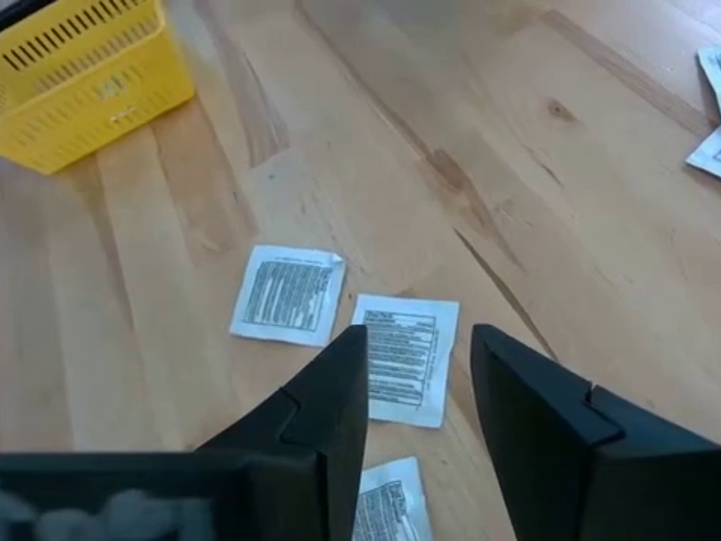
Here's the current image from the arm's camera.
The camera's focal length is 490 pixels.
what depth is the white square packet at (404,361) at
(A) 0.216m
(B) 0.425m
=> (A)
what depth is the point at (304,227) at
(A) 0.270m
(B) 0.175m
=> (A)
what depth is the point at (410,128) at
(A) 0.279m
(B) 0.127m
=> (A)
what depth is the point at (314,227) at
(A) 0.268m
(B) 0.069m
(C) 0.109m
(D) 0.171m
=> (A)
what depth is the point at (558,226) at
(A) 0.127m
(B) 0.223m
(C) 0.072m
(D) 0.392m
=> (B)
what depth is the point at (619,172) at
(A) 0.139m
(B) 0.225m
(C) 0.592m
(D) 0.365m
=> (B)
